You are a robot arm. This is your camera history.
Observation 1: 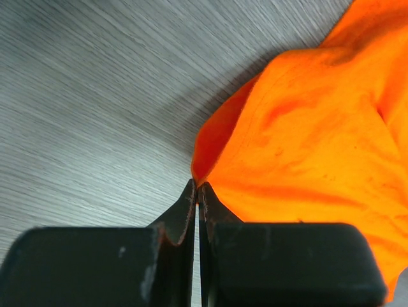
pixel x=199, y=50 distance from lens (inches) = 6.0
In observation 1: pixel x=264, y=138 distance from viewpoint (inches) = 7.5
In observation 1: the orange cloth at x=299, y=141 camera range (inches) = 8.1
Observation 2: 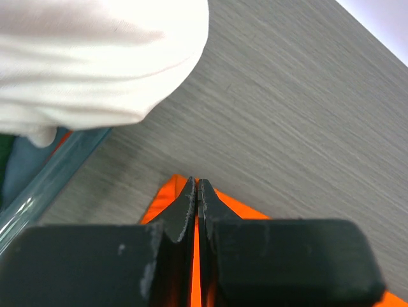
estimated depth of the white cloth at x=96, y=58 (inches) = 4.4
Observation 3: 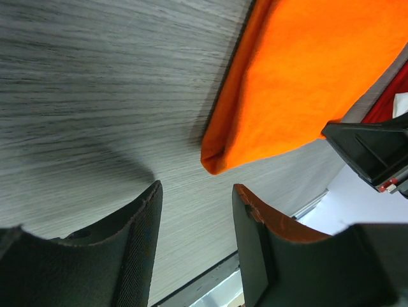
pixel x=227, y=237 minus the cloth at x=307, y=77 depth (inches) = 6.8
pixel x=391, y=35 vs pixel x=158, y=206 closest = pixel x=158, y=206
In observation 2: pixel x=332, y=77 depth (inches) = 12.4
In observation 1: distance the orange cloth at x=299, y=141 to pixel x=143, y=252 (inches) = 7.6
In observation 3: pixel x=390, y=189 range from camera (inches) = 10.5
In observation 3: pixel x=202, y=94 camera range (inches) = 5.1
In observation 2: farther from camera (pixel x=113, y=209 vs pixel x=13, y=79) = pixel x=113, y=209
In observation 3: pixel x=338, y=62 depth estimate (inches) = 7.1
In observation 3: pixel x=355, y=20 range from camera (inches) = 6.1
